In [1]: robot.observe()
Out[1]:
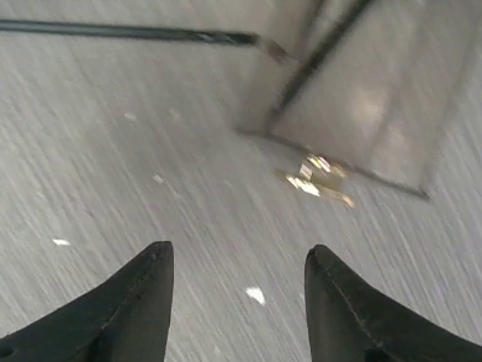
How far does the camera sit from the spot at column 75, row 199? 26.8 centimeters
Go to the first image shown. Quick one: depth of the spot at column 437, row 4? 29.7 centimeters
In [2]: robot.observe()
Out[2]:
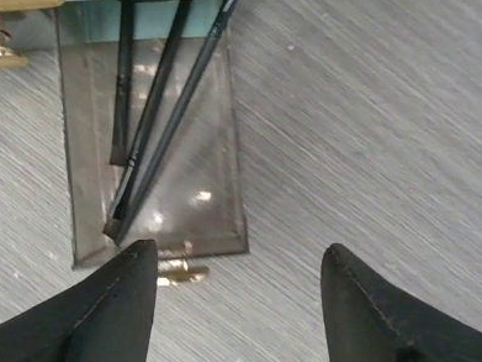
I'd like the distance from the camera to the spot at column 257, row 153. 30.7 centimeters
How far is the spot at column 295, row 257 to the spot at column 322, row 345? 5.3 centimeters
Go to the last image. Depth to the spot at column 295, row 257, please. 30.6 centimeters
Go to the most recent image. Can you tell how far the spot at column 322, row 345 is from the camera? 30.6 centimeters
